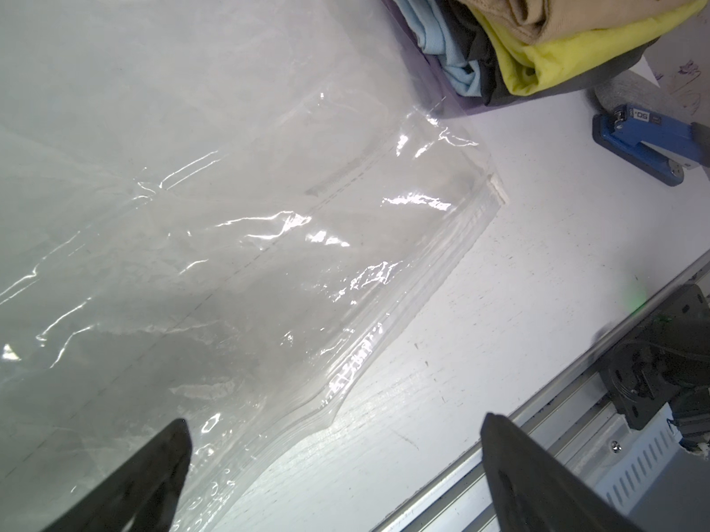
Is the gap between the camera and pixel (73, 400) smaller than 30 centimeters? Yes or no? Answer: Yes.
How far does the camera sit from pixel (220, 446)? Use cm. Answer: Somewhere near 19.1 centimeters.
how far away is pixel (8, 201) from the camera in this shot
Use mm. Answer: Estimated at 173 millimeters.
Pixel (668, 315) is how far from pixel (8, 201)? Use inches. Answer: They're about 23.5 inches apart.
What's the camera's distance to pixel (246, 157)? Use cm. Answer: 22.8 centimeters.
